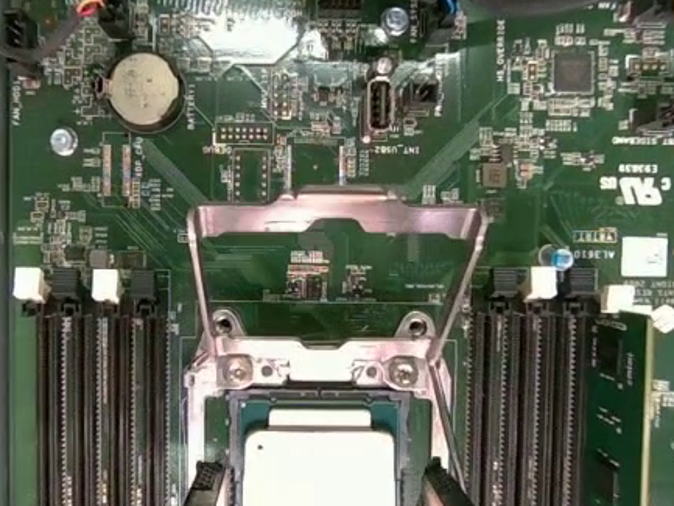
pixel <140, 159> z distance from camera (centimeters): 17
pixel <7, 396> → pixel <140, 159> length (centimeters): 8
range pixel <122, 466> to pixel <470, 98> (centimeters): 15
depth reading for pixel <377, 31> (centimeters): 18
